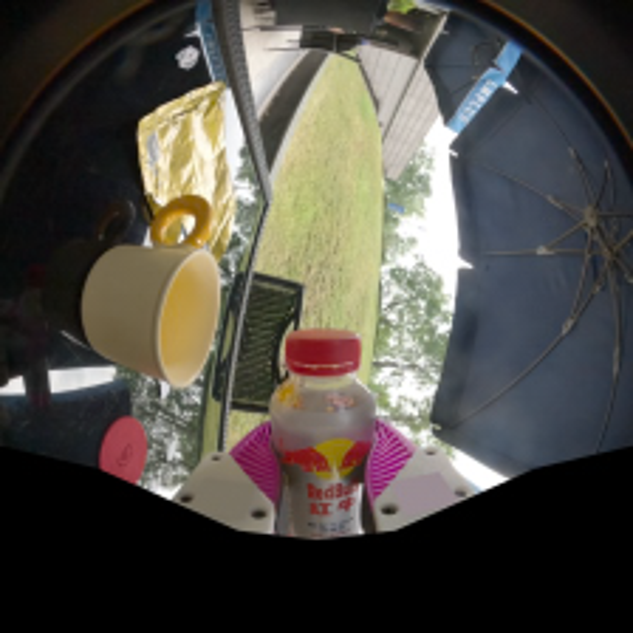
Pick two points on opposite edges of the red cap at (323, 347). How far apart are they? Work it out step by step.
Real size ~ 1.7 cm
Endpoints: (323, 332), (323, 374)
Size in pixels = 374 - 332 = 42 px
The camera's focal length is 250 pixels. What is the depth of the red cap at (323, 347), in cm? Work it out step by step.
Depth = focal length * real size / size in pixels = 250 * 1.7 / 42 = 10.1 cm
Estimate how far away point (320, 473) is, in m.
0.09
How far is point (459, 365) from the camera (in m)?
1.54
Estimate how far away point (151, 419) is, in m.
0.21
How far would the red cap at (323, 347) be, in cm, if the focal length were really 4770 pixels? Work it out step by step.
Depth = focal length * real size / size in pixels = 4770 * 1.7 / 42 = 193.1 cm
